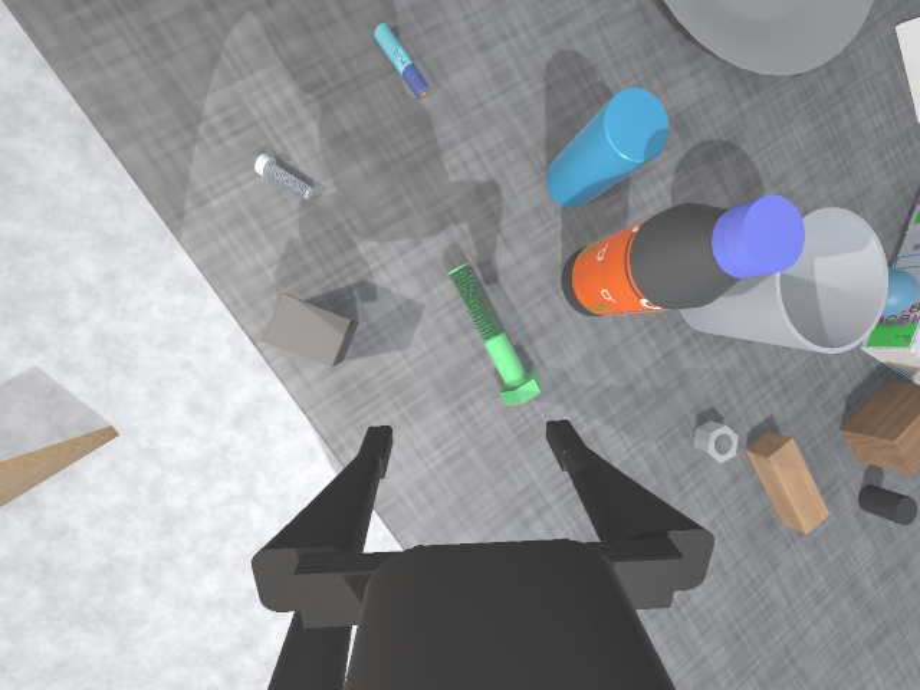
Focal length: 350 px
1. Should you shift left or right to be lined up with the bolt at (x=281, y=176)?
The answer is left.
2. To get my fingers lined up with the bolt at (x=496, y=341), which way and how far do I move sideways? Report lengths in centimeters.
That's 2.3 cm to the right.
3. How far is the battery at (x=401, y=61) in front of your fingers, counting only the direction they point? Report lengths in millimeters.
Still 124 mm.
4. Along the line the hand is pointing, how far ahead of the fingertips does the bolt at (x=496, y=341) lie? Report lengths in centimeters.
It's 7.6 cm.
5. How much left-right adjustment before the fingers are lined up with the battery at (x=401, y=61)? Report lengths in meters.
0.035 m to the left to line up with the battery at (x=401, y=61).
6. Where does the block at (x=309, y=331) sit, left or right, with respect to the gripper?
That's left.
